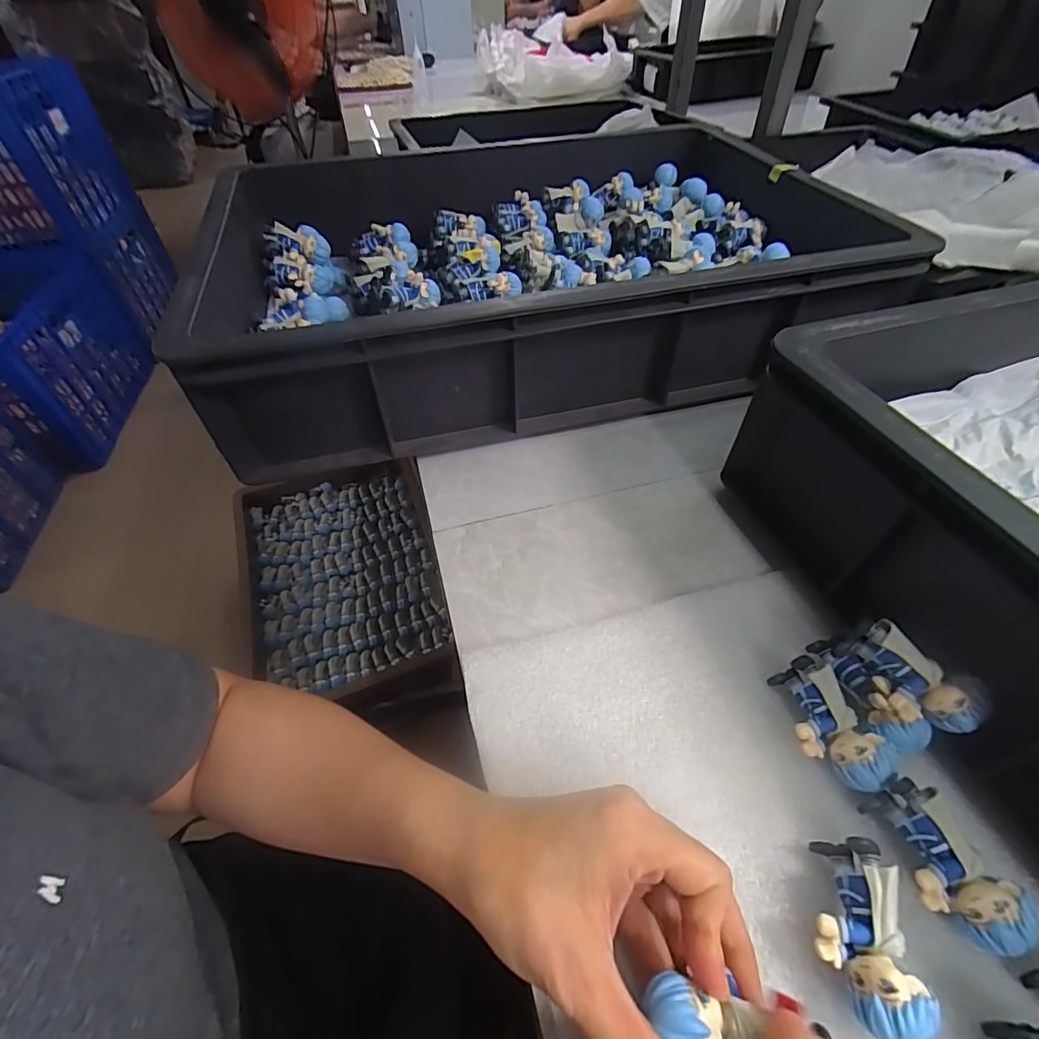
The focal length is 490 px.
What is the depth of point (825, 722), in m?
0.237
